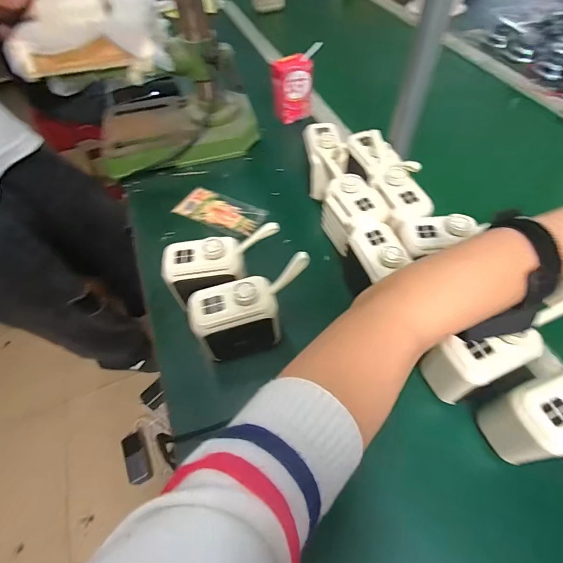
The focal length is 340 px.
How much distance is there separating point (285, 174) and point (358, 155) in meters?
0.160

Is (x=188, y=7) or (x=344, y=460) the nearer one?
(x=344, y=460)

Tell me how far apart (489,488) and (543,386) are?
0.161 m

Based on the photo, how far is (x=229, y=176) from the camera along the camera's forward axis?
1.958ft

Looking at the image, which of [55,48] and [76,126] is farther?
[76,126]

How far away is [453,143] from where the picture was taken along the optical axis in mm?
742

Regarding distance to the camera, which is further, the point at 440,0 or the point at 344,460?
the point at 440,0

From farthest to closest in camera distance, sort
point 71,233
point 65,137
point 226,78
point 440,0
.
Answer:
point 65,137 → point 71,233 → point 226,78 → point 440,0

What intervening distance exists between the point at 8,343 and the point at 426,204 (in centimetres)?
164.8

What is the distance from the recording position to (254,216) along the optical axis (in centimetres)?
53.8

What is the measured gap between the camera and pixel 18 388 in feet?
5.086

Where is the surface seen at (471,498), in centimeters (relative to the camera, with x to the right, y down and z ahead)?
(21.1, 24.0, 37.4)

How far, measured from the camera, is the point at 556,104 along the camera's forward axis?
0.664 meters

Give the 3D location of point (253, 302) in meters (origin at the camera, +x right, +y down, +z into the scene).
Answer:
(-0.028, 0.021, 0.346)

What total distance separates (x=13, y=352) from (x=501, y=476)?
171.9 cm

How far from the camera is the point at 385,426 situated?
0.413 metres

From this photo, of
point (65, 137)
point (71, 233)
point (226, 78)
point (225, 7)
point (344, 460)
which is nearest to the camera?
point (344, 460)

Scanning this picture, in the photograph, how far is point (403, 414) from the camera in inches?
15.93

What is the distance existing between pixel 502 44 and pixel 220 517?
113.0cm

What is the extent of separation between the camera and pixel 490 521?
358 mm

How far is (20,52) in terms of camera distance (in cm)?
45.6

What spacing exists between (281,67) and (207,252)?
432 millimetres

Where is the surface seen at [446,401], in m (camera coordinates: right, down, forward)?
(0.176, 0.127, 0.356)
